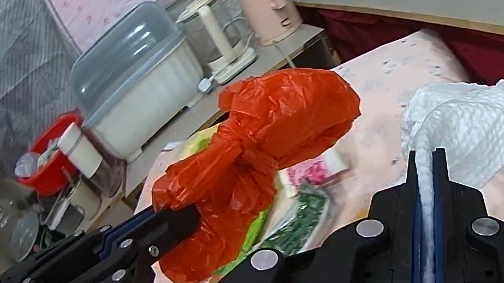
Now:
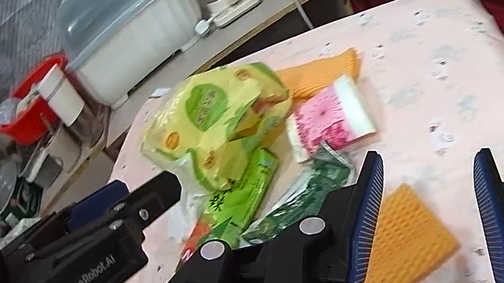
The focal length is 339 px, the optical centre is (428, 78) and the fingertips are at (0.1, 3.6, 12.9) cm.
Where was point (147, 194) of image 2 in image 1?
[157, 227]
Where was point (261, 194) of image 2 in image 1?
[261, 224]
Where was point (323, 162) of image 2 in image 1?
[307, 195]
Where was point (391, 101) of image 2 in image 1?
[362, 142]
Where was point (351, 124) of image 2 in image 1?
[328, 163]
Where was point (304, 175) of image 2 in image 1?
[294, 207]
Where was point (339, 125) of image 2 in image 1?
[319, 165]
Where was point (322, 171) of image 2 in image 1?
[306, 202]
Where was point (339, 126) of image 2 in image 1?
[318, 165]
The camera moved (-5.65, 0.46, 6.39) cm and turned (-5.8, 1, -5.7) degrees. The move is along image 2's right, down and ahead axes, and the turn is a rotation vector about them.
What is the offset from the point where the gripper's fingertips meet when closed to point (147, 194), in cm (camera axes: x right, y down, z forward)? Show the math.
Same point in image 1: (157, 227)
Lens distortion: too large to triangulate
Depth by eye ~ 11.6 cm
Right of the camera ~ -13.8 cm
Down from the camera ~ 5.7 cm
From the fingertips = (right, down, depth) - fingertips = (-13.8, 5.7, 11.6) - (0.1, 3.6, 12.9) = (-13.9, 2.1, -1.3) cm
If I closed now, would that point be between the fingertips? no
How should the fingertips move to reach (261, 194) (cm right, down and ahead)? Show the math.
Same point in image 1: (261, 224)
Lens distortion: too large to triangulate
Depth by eye ~ 28.5 cm
Right of the camera ~ -16.1 cm
Down from the camera ~ 11.2 cm
From the fingertips = (right, down, depth) - fingertips = (-16.1, 11.2, 28.5) - (0.1, 3.6, 12.9) = (-16.2, 7.6, 15.6) cm
If I closed now, would that point be between the fingertips? no
